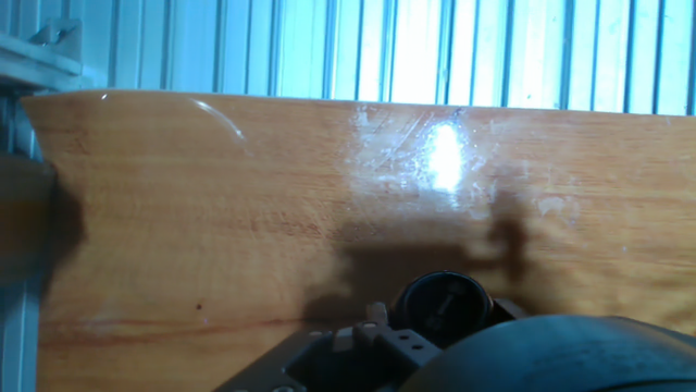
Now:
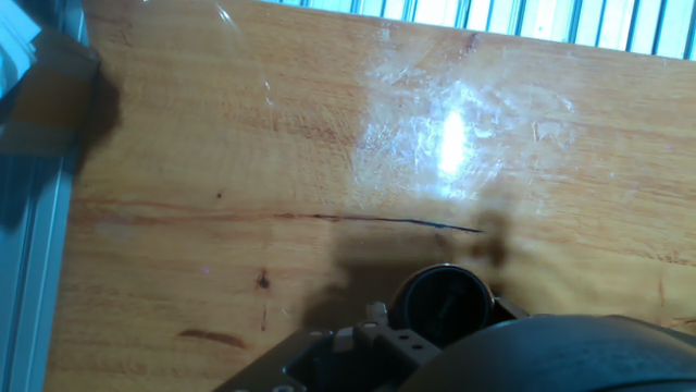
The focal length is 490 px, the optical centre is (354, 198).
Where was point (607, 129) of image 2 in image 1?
[613, 199]
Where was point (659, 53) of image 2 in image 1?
[661, 112]
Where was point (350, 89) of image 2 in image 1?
[331, 179]
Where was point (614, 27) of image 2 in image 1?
[609, 88]
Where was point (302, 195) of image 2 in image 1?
[290, 298]
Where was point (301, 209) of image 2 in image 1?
[290, 314]
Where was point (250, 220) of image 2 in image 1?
[236, 330]
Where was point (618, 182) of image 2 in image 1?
[631, 255]
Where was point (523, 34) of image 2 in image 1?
[511, 104]
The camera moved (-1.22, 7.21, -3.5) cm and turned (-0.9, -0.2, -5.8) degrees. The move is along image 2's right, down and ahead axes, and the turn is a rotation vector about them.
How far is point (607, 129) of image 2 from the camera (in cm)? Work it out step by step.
Same point in image 1: (613, 199)
Lens distortion: small
Without the rotation = (613, 199) rotated by (0.9, 0.2, 5.8) degrees = (614, 218)
Shift in y = 218 - 129 = 89 px
Pixels from centre = 218 - 198 = 20 px
Depth = (focal length * move down - pixels from centre * move ahead) / shift = (490 * 7.21 - 20 * (-3.5)) / 89 = (3532.9 - (-70)) / 89 = 3602.9 / 89 = 40.5 cm
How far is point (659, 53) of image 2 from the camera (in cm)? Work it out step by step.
Same point in image 1: (661, 112)
Lens distortion: small
Without the rotation = (661, 112) rotated by (0.9, 0.2, 5.8) degrees = (672, 136)
Shift in y = 136 - 53 = 83 px
Pixels from centre = 136 - 198 = -62 px
Depth = (focal length * move down - pixels from centre * move ahead) / shift = (490 * 7.21 - (-62) * (-3.5)) / 83 = (3532.9 - 217) / 83 = 3315.9 / 83 = 40.0 cm
